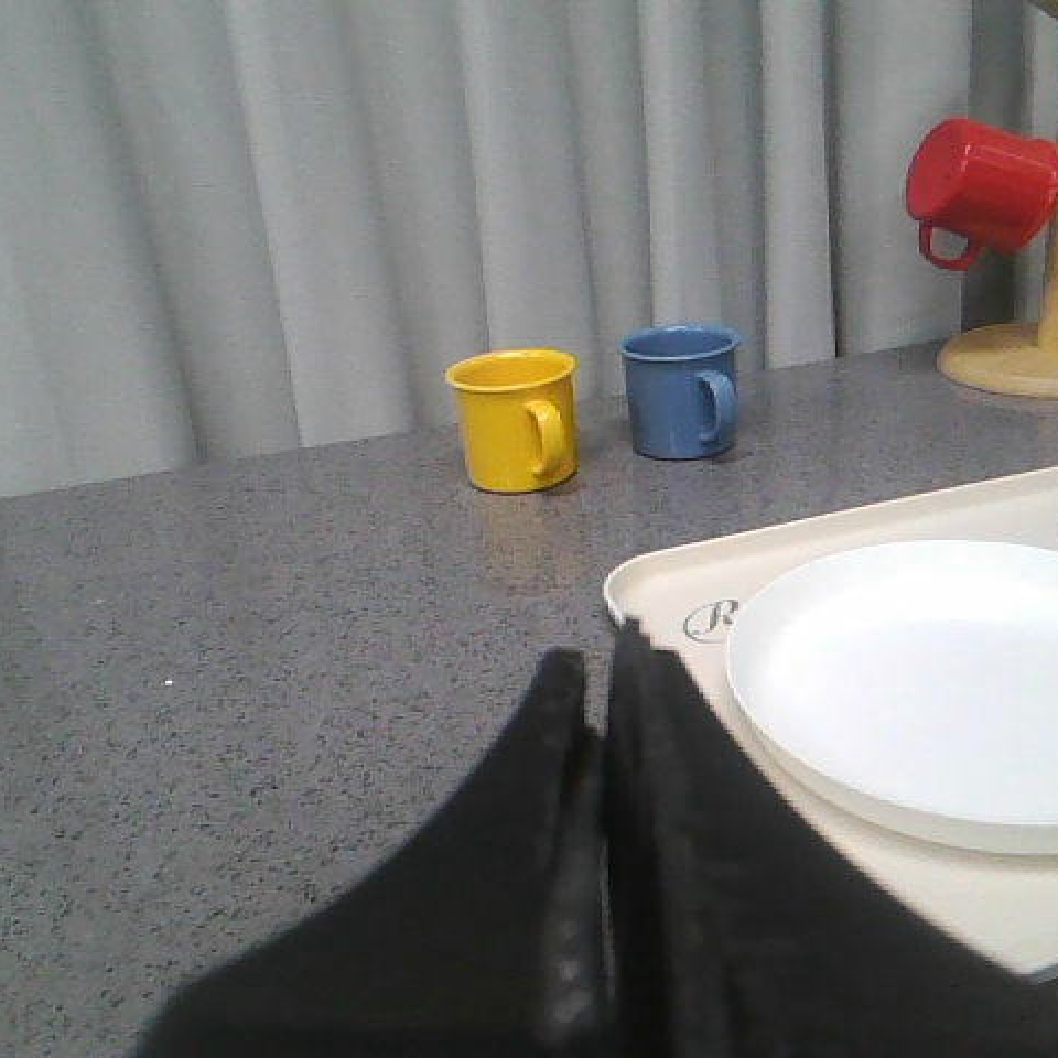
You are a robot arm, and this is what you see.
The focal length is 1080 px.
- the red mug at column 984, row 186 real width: 9.2 centimeters
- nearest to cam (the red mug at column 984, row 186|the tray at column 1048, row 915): the tray
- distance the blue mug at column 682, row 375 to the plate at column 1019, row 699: 29.9 centimeters
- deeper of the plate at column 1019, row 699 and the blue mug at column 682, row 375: the blue mug
